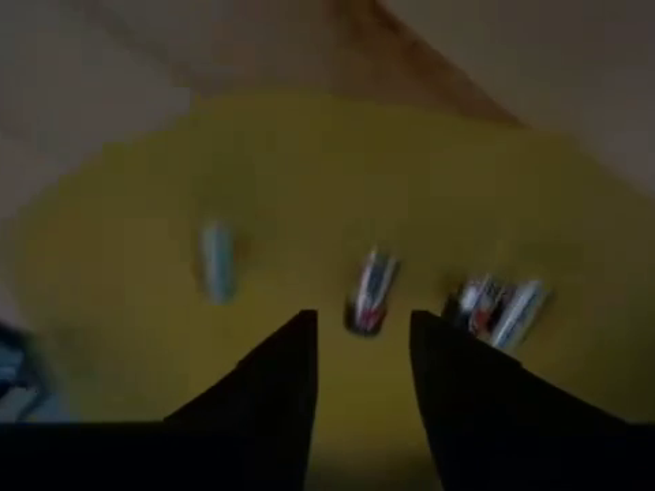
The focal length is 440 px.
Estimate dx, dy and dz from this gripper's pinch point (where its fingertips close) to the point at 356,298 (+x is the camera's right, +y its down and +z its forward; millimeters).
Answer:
(1, -1, 49)

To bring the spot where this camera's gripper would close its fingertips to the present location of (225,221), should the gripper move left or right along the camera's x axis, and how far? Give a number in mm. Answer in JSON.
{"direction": "left", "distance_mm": 43}

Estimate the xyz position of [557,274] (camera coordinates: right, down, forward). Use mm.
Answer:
(73, 9, 139)

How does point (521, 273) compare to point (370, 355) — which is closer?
point (521, 273)

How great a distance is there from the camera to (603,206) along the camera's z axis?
12.2 centimetres

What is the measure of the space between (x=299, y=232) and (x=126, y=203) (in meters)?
0.058

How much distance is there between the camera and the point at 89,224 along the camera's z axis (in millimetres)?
153

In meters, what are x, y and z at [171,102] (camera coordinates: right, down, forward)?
(-0.042, -0.039, 0.120)

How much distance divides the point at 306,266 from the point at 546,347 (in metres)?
0.093

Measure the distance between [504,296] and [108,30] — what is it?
0.139m

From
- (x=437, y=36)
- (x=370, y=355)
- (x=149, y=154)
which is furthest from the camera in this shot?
(x=370, y=355)

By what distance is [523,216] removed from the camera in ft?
0.417

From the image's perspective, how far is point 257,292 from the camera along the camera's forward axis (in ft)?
0.539

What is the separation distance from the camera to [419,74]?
0.106 m

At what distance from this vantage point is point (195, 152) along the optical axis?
128mm

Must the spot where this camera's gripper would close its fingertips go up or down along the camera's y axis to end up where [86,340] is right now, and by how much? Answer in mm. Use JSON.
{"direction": "down", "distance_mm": 24}

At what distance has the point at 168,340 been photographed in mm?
195

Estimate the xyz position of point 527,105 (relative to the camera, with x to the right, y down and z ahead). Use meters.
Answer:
(0.048, -0.034, 0.107)

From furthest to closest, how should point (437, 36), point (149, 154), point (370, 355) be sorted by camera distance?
point (370, 355) → point (149, 154) → point (437, 36)

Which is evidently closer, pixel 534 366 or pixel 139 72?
pixel 139 72

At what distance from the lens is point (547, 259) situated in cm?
13.6

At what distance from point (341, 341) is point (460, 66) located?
0.111 m

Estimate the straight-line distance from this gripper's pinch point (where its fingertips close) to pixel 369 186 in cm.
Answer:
4.1

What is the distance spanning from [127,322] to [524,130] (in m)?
0.172

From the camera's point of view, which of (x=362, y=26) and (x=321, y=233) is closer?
(x=362, y=26)

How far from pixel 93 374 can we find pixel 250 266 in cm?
12.5

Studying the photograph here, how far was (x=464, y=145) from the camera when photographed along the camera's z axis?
116 millimetres
